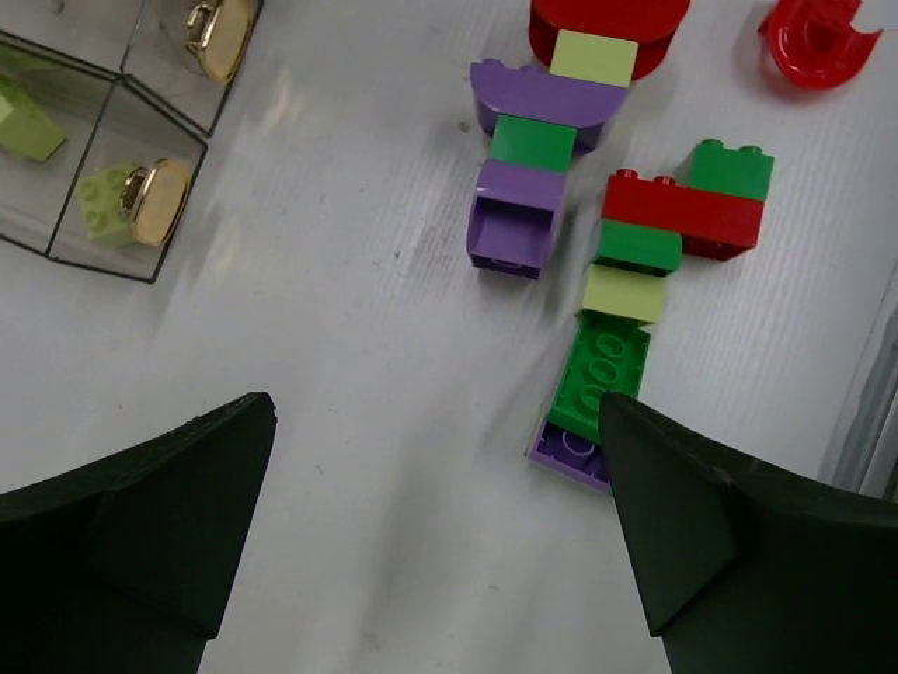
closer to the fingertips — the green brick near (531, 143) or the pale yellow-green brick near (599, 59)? The green brick.
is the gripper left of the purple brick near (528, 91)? Yep.
